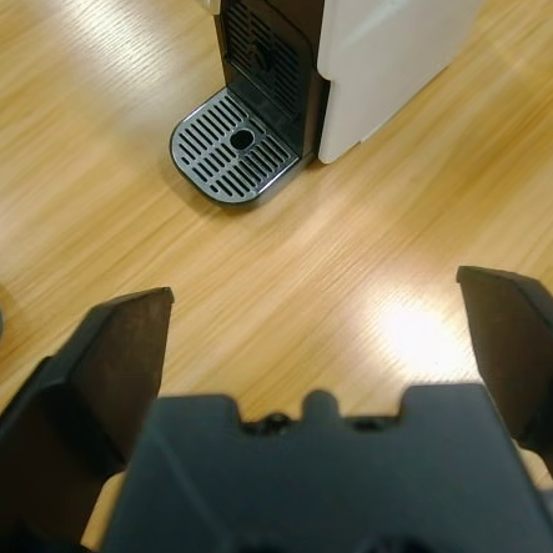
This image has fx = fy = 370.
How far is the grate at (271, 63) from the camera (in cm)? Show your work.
True size ≈ 7.0 cm
Edge pixels: (226, 22), (304, 93)
Size in pixels = √((304 − 226)² + (93 − 22)²) = 105 px
Depth = focal length × true size ÷ size in pixels = 370 × 7.0 ÷ 105 = 24.7 cm
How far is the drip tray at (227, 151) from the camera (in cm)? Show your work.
True size ≈ 8.4 cm
Edge pixels: (191, 115), (266, 190)
Size in pixels = √((266 − 191)² + (190 − 115)²) = 106 px
Depth = focal length × true size ÷ size in pixels = 370 × 8.4 ÷ 106 = 29.3 cm
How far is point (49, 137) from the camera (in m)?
0.298
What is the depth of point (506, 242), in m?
0.325
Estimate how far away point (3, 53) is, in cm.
30.6
